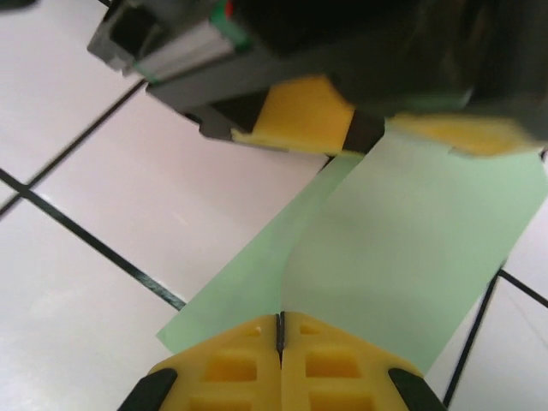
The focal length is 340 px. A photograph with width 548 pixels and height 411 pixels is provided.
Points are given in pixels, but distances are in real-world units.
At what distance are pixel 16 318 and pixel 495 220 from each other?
22.2 centimetres

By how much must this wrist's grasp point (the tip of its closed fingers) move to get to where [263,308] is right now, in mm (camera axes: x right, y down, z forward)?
(-7, 8, 52)

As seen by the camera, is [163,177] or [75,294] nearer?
[75,294]

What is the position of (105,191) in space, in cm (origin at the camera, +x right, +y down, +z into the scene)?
(-7.4, -0.8, 14.8)

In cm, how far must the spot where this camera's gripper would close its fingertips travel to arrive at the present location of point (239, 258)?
6.0

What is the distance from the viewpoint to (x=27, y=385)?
122 mm

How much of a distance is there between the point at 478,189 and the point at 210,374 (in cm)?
17.0

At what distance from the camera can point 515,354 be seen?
15.6 centimetres

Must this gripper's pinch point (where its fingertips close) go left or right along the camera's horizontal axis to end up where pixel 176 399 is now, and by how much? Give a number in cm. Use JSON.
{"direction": "left", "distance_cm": 1.8}

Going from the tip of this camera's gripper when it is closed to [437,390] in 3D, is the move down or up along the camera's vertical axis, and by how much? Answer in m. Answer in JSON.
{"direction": "down", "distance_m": 0.044}

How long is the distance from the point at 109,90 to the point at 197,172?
0.199 ft

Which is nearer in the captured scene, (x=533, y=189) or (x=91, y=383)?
(x=91, y=383)

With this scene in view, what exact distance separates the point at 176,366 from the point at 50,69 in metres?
0.164

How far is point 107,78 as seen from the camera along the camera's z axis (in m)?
0.165

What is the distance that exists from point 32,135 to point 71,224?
0.153 feet

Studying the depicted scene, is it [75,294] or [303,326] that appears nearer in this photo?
[303,326]

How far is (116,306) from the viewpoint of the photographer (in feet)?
0.442

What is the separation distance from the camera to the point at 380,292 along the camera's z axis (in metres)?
0.153

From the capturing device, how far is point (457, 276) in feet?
0.533

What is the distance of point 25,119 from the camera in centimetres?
15.2

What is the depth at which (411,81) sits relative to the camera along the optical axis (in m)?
0.040

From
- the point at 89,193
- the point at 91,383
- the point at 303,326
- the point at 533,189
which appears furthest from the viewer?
the point at 533,189

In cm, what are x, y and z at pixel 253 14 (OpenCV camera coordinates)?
(-0.2, -2.4, 4.2)

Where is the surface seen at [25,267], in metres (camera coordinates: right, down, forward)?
(-0.099, 0.023, 0.134)

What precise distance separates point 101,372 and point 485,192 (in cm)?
19.9

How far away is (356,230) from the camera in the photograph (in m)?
0.159

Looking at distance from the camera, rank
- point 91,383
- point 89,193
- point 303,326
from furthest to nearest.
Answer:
point 89,193 → point 91,383 → point 303,326
